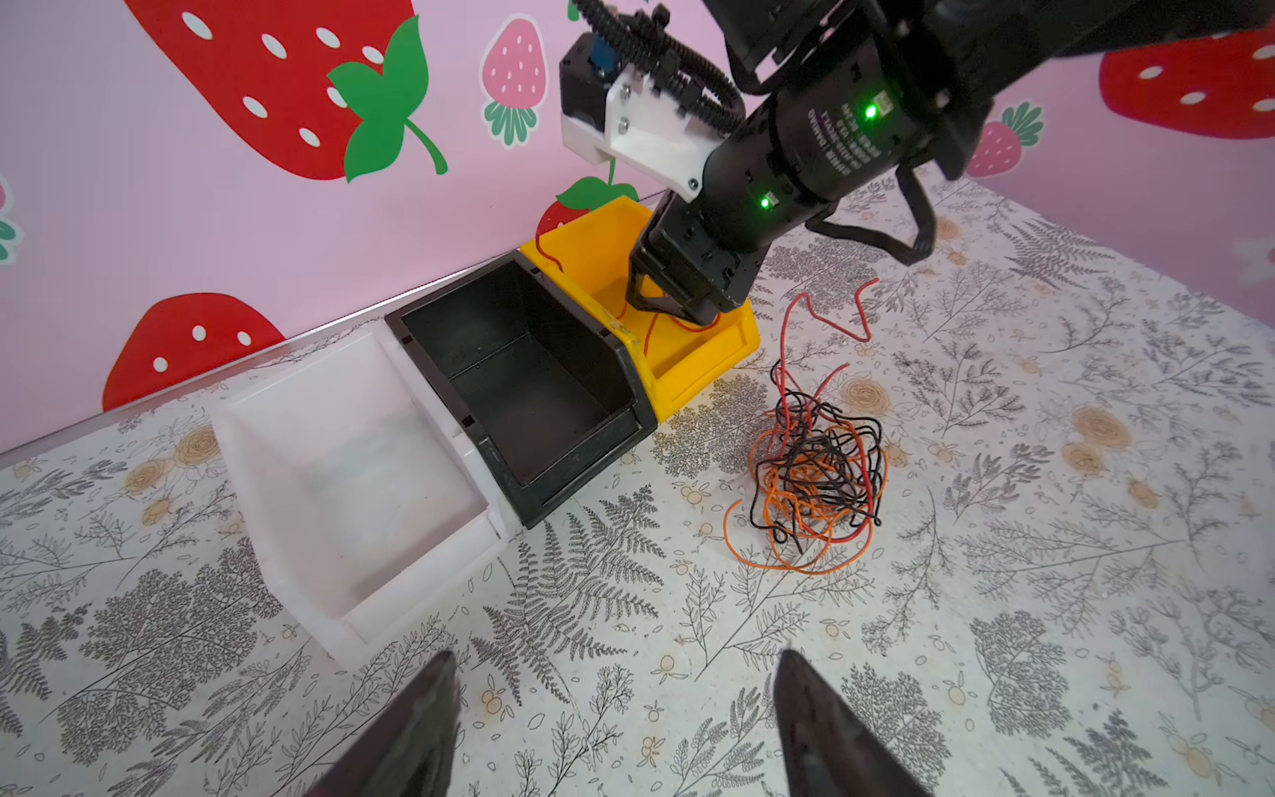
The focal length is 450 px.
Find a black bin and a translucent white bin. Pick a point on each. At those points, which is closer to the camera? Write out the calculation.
Black bin: pixel (528, 369), depth ≈ 40.7 cm
Translucent white bin: pixel (374, 507), depth ≈ 33.5 cm
Comparison: 33.5 < 40.7
Closer: translucent white bin
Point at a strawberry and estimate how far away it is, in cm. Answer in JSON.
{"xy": [1011, 134], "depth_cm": 56.9}
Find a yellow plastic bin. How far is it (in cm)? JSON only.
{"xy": [670, 377], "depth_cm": 34.3}
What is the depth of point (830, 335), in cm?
42.6
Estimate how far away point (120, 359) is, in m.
0.395
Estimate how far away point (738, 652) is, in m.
0.279
